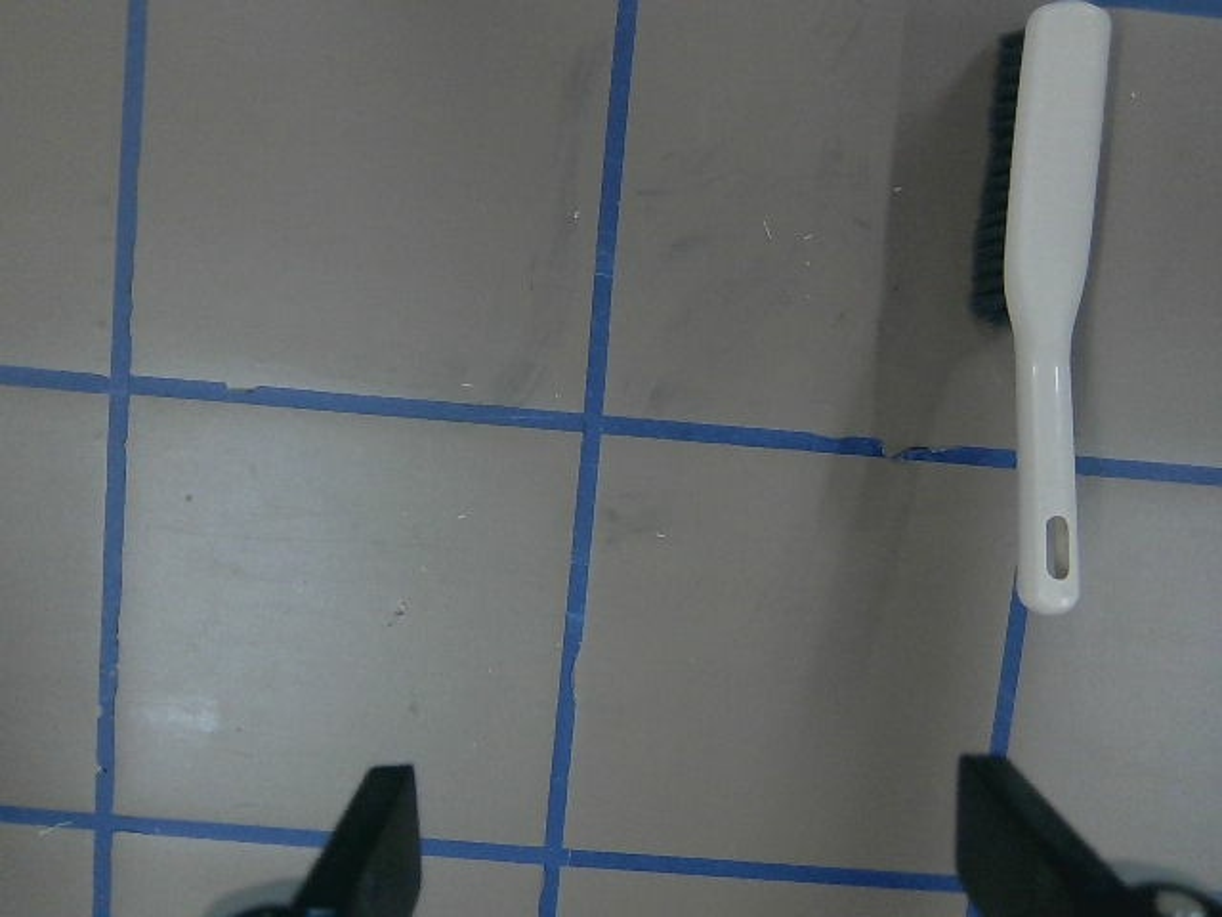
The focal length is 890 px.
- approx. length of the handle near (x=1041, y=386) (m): 0.12
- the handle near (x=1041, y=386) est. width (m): 0.02
